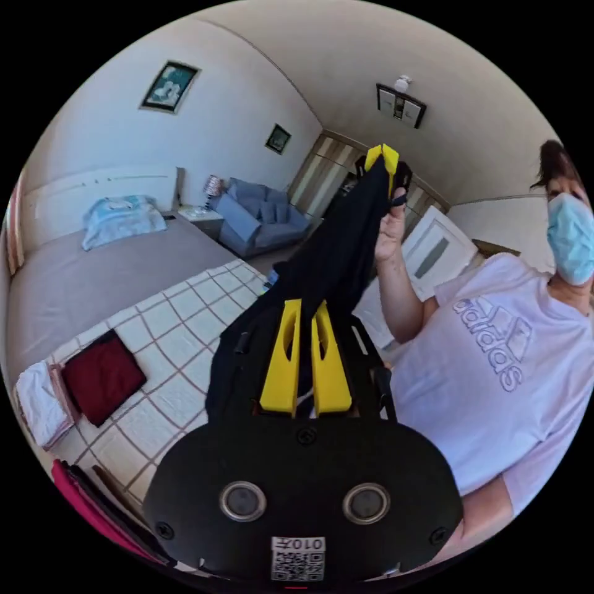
[INFO] pixel 414,213 vs pixel 318,190 closest: Pixel 414,213
[INFO] pixel 200,359 vs pixel 296,171 closest: Pixel 200,359
[INFO] pixel 208,184 vs pixel 346,177 closest: Pixel 208,184
[INFO] pixel 257,193 z distance from camera: 2.89 m
